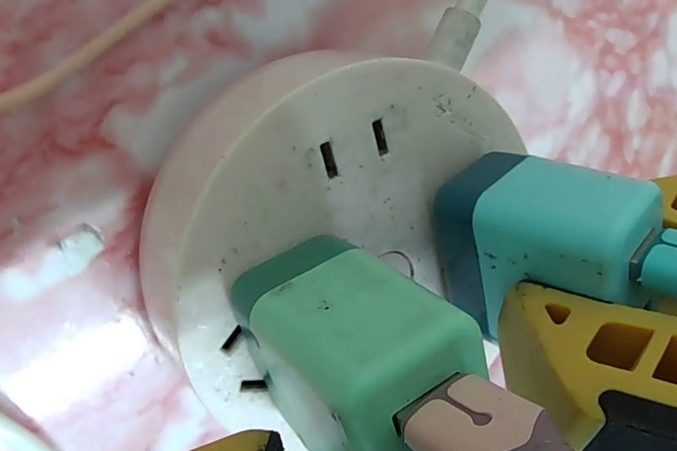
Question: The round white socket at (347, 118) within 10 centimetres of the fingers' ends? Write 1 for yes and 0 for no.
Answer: 1

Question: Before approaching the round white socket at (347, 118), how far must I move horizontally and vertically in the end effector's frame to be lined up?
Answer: Move 0.4 centimetres to the right and 3.6 centimetres up.

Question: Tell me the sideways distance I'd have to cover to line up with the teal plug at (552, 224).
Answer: Probably 4.1 centimetres to the right.

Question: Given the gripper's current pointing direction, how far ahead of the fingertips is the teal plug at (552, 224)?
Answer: Still 2.8 centimetres.

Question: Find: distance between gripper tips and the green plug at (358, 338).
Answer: The green plug at (358, 338) is 2.2 centimetres away.

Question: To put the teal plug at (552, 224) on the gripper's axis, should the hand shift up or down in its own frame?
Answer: To aim directly at the teal plug at (552, 224), the end effector must shift, in its own frame, up.

